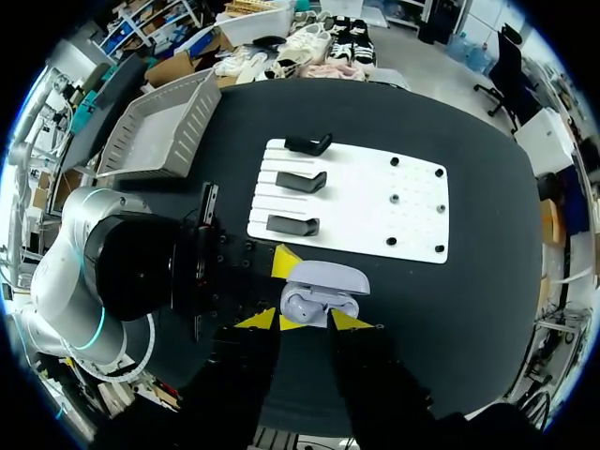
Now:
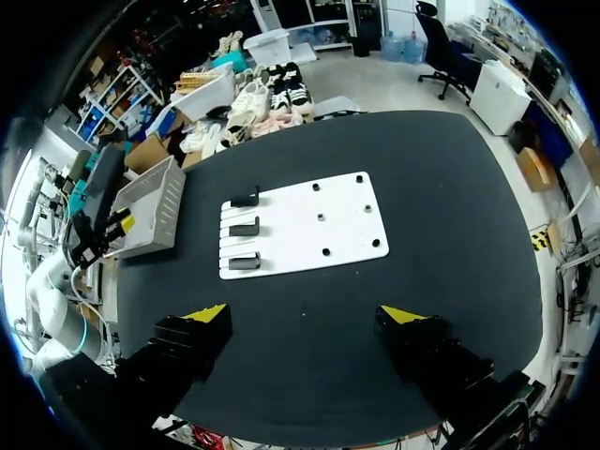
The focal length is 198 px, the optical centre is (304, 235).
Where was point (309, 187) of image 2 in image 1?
[388, 159]
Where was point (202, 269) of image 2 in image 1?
[223, 216]
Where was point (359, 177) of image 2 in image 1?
[439, 171]
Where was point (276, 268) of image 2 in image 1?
[327, 242]
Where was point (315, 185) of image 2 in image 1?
[395, 159]
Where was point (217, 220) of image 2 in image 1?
[257, 158]
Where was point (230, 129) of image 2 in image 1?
[280, 62]
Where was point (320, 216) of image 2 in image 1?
[394, 197]
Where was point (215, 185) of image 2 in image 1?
[259, 115]
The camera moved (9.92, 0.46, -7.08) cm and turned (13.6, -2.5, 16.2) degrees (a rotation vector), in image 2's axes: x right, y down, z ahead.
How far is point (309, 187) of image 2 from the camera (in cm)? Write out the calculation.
Match in image 1: (388, 159)
Lens distortion: too large to triangulate
Estimated depth ≈ 35.6 cm
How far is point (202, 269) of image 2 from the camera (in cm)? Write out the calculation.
Match in image 1: (223, 216)
Lens distortion: too large to triangulate
Estimated depth ≈ 36.4 cm
